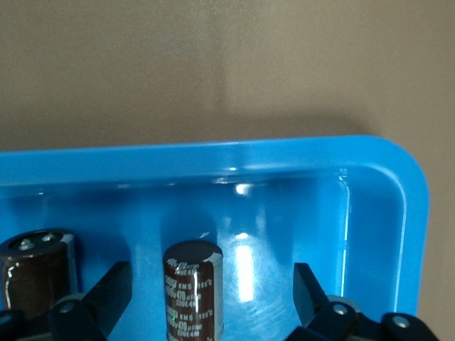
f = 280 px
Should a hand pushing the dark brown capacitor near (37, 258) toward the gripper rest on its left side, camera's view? Yes
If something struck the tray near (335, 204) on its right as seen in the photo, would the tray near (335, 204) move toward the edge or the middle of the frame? The middle
